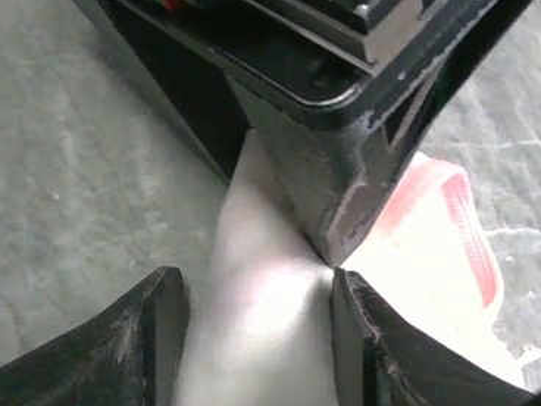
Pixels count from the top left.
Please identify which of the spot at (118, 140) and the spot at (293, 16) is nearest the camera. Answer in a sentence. That's the spot at (293, 16).
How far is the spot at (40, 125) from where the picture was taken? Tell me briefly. Depth: 15.8cm.
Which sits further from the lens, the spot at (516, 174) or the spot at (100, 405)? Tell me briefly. The spot at (516, 174), I'd say.
